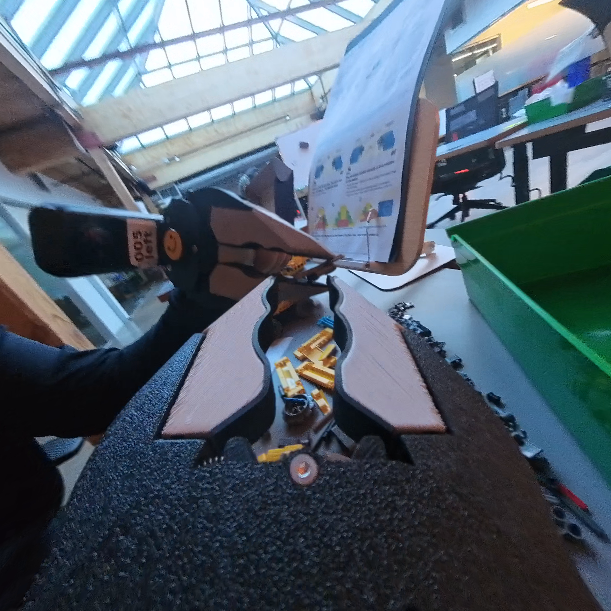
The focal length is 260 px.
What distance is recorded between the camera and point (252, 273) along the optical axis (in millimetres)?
186

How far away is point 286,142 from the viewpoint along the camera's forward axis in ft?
9.67

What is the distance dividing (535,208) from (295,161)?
3185mm

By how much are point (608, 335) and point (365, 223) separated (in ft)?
1.04

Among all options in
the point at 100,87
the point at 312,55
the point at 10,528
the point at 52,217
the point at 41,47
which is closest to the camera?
the point at 52,217

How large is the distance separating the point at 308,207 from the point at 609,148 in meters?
3.71

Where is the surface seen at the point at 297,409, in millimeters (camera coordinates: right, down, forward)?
(-10, 118, 290)

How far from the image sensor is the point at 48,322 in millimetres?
926

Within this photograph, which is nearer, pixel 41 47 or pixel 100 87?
pixel 41 47

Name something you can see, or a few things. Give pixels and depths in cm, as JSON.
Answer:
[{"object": "dark wheel", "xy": [297, 408], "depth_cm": 29.1}, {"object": "instruction board", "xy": [370, 165], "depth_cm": 41.8}, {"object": "dark sleeve", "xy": [66, 380], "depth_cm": 34.1}, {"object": "green bin", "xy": [529, 264], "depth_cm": 32.8}, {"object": "table", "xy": [430, 314], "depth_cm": 36.1}]

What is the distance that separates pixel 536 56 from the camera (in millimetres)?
4368

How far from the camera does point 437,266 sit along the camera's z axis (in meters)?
0.46

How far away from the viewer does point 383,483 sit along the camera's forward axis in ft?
0.16

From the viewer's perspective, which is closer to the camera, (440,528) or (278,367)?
(440,528)

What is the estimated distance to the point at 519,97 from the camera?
453.9 cm

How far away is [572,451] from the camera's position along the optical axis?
0.17 metres

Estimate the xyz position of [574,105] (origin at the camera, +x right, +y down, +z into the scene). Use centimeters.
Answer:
(132.8, -98.7, 126.6)

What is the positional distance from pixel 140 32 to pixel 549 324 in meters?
6.92
